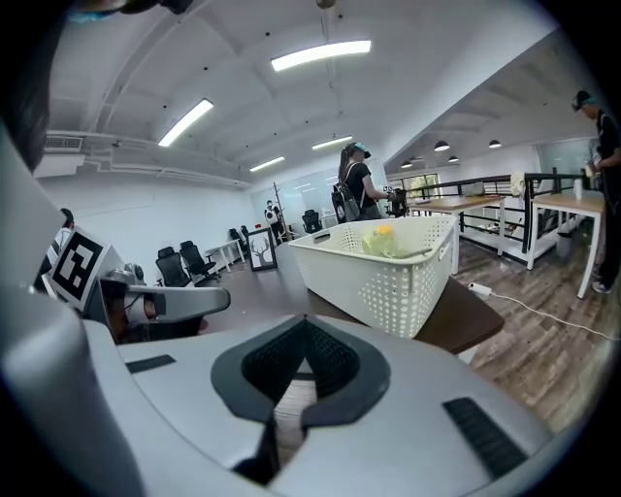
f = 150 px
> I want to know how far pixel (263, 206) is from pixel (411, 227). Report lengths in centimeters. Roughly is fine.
roughly 598 cm
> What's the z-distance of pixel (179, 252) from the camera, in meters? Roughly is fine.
It's about 2.80 m away.
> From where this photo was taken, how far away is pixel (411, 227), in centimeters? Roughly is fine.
33 cm from the camera.
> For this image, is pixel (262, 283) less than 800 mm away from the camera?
Yes.
